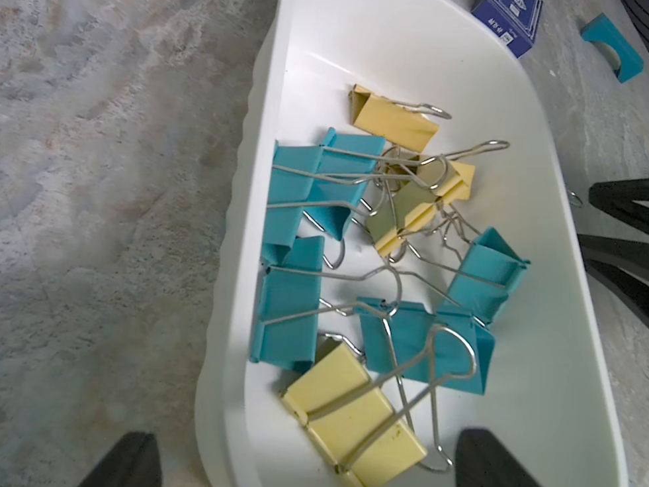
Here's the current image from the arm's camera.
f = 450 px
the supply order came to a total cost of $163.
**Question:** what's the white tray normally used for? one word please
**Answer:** storage

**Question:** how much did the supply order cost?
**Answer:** $163

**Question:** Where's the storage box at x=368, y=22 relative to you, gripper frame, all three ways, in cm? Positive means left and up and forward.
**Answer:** [-3.6, 5.7, 22.0]

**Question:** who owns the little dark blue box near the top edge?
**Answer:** i can't tell who owns it from the photo.

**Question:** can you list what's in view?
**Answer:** binder clips, white tray, dark blue box, gripper tips

